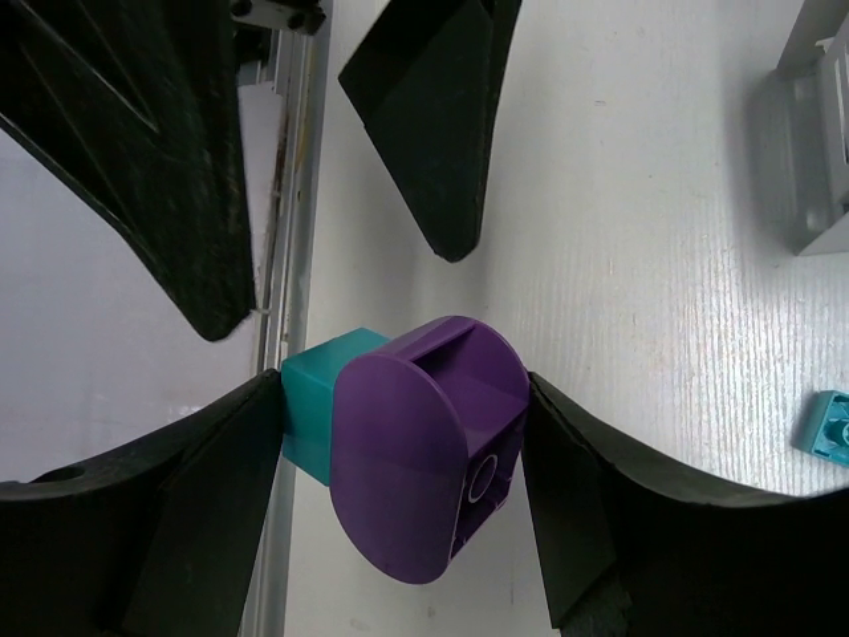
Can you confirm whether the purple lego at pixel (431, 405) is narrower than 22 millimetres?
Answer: no
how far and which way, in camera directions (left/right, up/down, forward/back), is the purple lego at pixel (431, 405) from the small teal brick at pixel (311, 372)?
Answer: right: 31 millimetres, down: 5 millimetres and back: 24 millimetres
